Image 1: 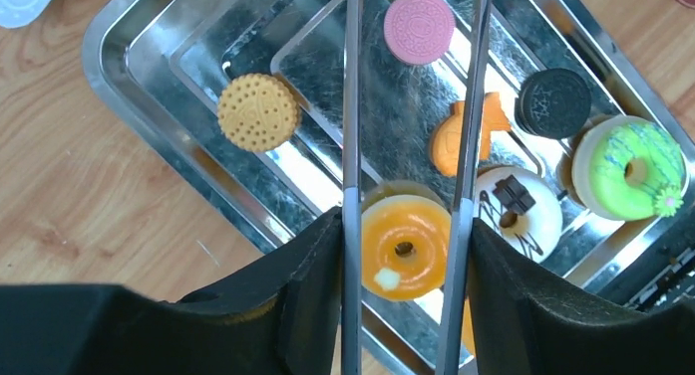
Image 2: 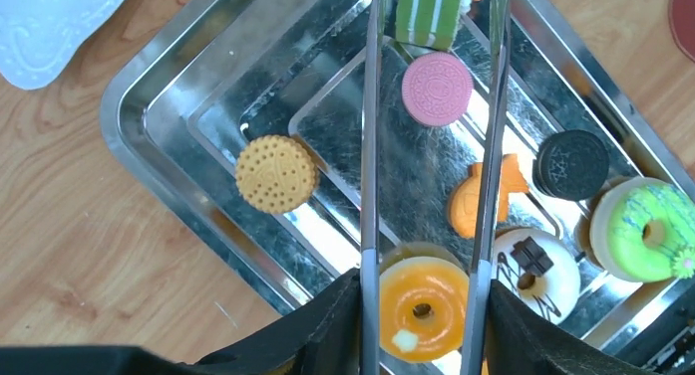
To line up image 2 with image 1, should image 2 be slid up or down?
Up.

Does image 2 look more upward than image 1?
Yes.

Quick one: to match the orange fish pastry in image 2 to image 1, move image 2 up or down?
Up.

